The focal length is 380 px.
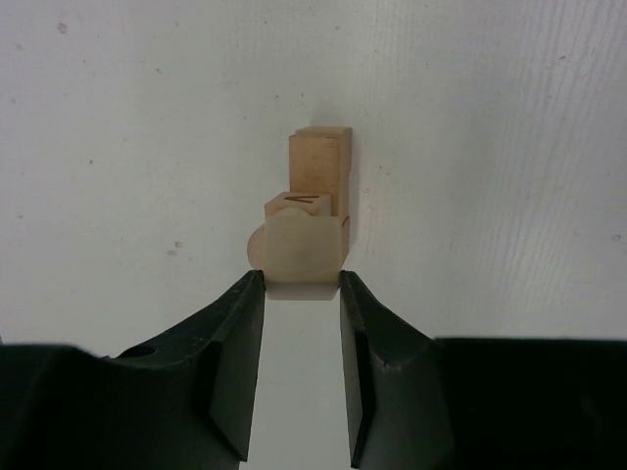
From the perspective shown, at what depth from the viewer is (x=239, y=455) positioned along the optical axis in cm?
10.4

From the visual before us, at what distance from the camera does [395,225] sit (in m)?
0.261

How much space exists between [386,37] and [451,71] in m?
0.043

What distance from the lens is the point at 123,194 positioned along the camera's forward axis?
0.308m

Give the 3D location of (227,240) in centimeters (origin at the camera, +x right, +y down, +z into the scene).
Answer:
(-7.2, 0.2, 29.8)

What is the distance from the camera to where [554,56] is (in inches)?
8.10

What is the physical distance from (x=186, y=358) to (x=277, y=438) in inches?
13.58

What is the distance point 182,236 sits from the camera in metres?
0.308

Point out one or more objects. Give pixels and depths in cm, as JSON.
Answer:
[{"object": "white table", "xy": [119, 147], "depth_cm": 29.4}, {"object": "wood block tower", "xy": [318, 170], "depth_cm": 21.6}]

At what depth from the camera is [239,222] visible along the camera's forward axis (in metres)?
0.290

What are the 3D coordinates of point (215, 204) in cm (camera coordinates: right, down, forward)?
(-8.0, -2.6, 29.0)

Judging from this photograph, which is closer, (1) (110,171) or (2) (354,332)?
(2) (354,332)

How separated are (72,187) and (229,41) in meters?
0.188

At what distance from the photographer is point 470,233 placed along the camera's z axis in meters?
0.250

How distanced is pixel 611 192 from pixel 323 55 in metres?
0.190

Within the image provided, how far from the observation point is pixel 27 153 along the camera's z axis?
0.321 metres

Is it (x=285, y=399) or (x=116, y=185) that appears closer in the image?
(x=116, y=185)

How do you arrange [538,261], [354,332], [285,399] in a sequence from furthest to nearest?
[285,399] > [538,261] > [354,332]
